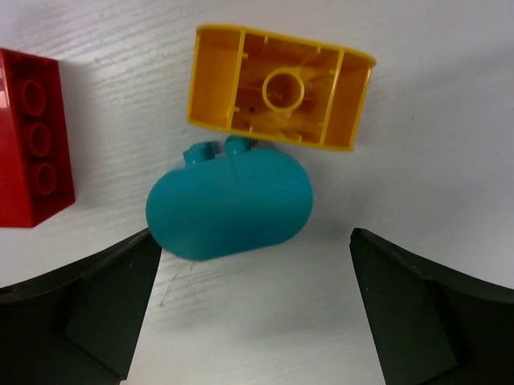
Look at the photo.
Compute the lateral displacement of the red lego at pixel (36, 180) from the center of the fingertips. Reply in plain English. -> About 8.5 centimetres left, I think.
